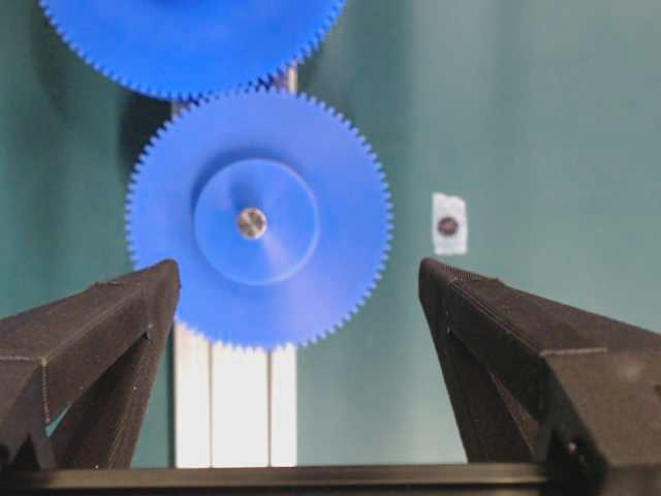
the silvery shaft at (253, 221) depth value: 28 centimetres
